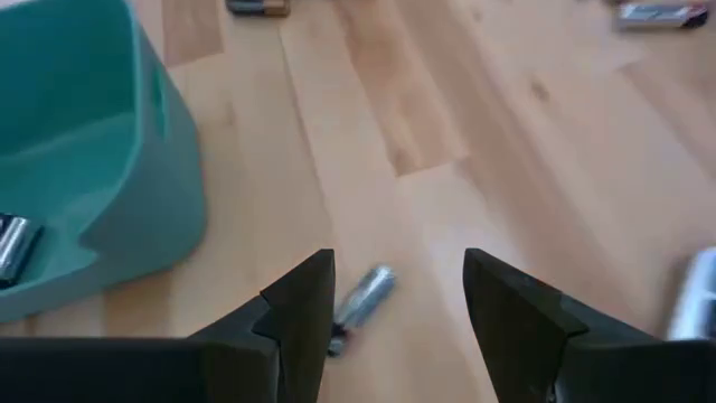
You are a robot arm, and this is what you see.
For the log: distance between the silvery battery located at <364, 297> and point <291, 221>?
The segment joining the silvery battery located at <364, 297> and point <291, 221> has a length of 6.1 cm.

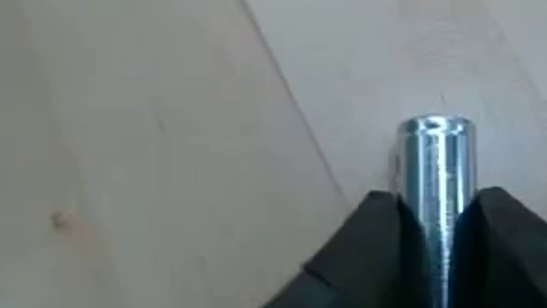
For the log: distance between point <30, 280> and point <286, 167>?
The segment joining point <30, 280> and point <286, 167> has a length of 4.4 cm.

